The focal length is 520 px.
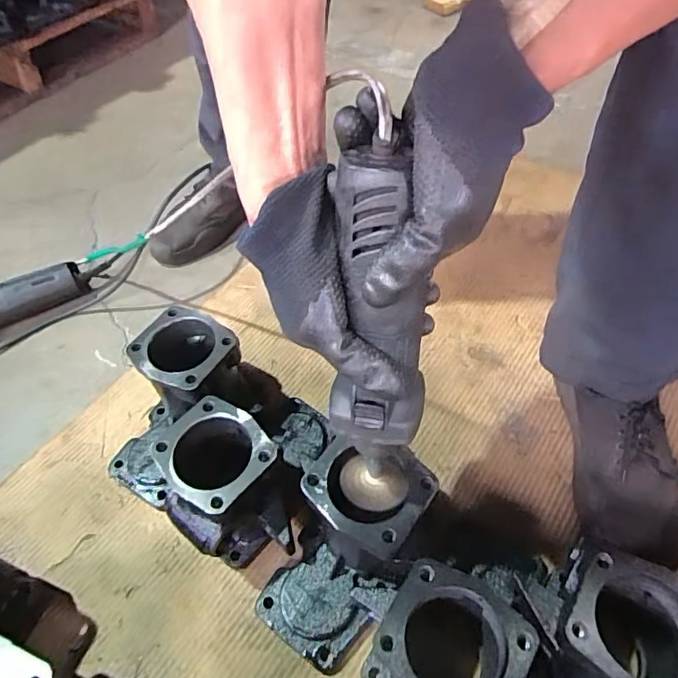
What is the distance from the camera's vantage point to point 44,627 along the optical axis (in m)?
0.506

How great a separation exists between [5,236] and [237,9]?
79.3 cm

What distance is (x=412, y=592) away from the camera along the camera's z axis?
0.395 metres

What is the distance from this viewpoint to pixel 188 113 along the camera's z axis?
43.64 inches

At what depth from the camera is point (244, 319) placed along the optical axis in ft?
2.406

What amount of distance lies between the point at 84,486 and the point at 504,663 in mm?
470

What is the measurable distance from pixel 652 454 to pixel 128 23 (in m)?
1.402

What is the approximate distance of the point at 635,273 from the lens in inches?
16.39

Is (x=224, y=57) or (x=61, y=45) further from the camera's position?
(x=61, y=45)

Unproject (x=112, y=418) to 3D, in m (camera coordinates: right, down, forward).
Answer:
(-0.282, 0.099, 0.648)

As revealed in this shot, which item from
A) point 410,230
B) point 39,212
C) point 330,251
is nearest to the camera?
point 410,230

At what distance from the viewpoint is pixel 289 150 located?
296 millimetres

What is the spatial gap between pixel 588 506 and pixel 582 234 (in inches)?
10.63

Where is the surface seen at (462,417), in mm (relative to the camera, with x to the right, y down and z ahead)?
(147, 94, 622)

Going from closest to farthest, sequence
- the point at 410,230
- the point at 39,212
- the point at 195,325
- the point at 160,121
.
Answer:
the point at 410,230, the point at 195,325, the point at 39,212, the point at 160,121

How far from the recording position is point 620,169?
41.0 centimetres

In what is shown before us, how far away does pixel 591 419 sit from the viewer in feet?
1.783

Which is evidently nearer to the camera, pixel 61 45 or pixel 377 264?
pixel 377 264

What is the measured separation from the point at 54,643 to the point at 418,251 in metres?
0.512

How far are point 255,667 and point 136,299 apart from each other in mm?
506

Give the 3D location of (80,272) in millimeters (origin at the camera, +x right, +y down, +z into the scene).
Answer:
(-387, -100, 778)

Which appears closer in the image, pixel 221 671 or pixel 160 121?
pixel 221 671

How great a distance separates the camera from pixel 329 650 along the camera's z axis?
0.475 metres
